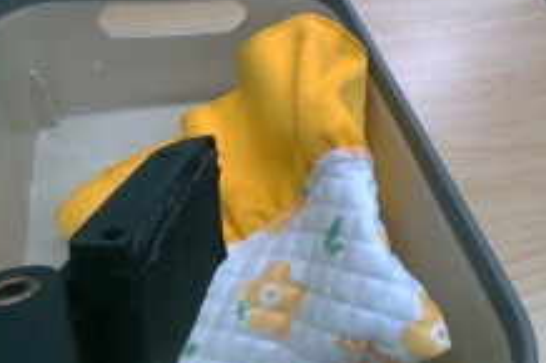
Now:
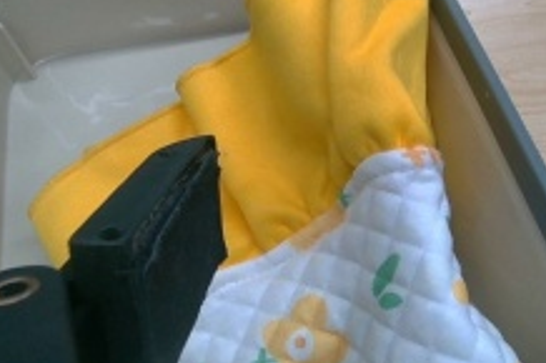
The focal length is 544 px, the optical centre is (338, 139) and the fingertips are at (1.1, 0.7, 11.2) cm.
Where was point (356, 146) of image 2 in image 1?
[314, 149]
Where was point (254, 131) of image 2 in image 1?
[238, 153]
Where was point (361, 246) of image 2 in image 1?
[316, 219]
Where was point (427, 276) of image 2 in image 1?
[361, 227]
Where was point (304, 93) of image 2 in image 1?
[277, 118]
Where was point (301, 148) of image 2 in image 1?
[273, 163]
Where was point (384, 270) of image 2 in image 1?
[332, 229]
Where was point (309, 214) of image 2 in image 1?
[278, 209]
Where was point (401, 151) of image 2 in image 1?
[344, 149]
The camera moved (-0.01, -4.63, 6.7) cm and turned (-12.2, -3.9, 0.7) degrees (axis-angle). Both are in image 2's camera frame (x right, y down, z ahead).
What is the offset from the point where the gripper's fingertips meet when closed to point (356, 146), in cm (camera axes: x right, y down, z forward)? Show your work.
In image 1: (314, 149)
Lens distortion: small
Corrected for the turn = (314, 149) rotated by (12.2, 3.9, -0.7) degrees = (350, 32)
Parallax in y = 32 - 146 = -114 px
Pixels from centre = 32 - 139 = -107 px
Depth = (focal length * move down - pixels from centre * move ahead) / parallax = (544 * (-4.63) - (-107) * 6.7) / (-114) = (-2518.72 - (-716.9)) / (-114) = -1801.82 / (-114) = 15.8 cm
Right of the camera = (x - centre x) * depth / focal length = (356 - 338) * 15.8 / 544 = 0.5 cm
Down from the camera = (y - centre y) * depth / focal length = (146 - 139) * 15.8 / 544 = 0.2 cm
Offset = (right, down, depth) - fingertips = (0.5, 0.2, 15.8) - (1.1, 0.7, 11.2) = (-0.6, -0.5, 4.6) cm
If I closed now, would that point be between the fingertips? no
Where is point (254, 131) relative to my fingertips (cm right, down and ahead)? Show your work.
In image 1: (238, 153)
Lens distortion: small
Corrected for the turn = (238, 153) rotated by (12.2, 3.9, -0.7) degrees = (274, 37)
Parallax in y = 37 - 131 = -94 px
Pixels from centre = 37 - 139 = -102 px
Depth = (focal length * move down - pixels from centre * move ahead) / parallax = (544 * (-4.63) - (-102) * 6.7) / (-94) = (-2518.72 - (-683.4)) / (-94) = -1835.32 / (-94) = 19.5 cm
Right of the camera = (x - centre x) * depth / focal length = (254 - 338) * 19.5 / 544 = -3.0 cm
Down from the camera = (y - centre y) * depth / focal length = (131 - 139) * 19.5 / 544 = -0.3 cm
Offset = (right, down, depth) - fingertips = (-3.0, -0.3, 19.5) - (1.1, 0.7, 11.2) = (-4.1, -1.0, 8.3) cm
If I closed now, would that point be between the fingertips? no
